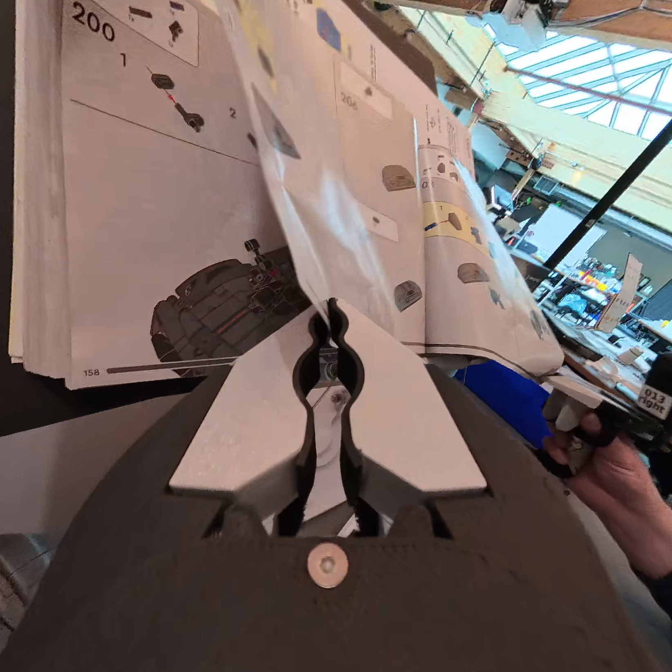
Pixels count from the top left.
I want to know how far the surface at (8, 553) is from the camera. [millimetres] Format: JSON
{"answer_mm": 161}
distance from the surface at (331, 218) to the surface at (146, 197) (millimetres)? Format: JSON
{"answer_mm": 95}
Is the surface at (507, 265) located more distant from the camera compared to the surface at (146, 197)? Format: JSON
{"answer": true}
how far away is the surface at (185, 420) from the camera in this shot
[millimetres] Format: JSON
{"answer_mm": 77}
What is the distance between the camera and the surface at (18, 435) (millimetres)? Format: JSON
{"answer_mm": 260}
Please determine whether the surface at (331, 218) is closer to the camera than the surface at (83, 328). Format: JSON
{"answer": false}
